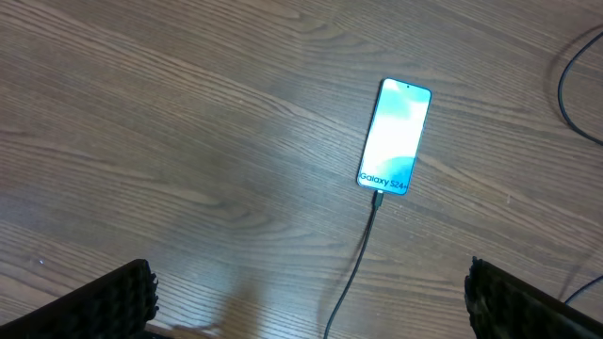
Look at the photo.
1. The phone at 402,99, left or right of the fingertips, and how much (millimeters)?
142 millimeters to the right
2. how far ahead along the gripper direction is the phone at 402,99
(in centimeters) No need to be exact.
36 centimeters
